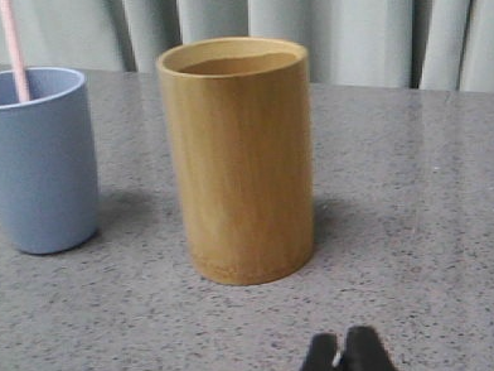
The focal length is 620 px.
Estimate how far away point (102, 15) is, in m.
0.749
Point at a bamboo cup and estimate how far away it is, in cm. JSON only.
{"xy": [233, 90], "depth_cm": 31.2}
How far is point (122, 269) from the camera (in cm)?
38.8
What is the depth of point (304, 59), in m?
0.336
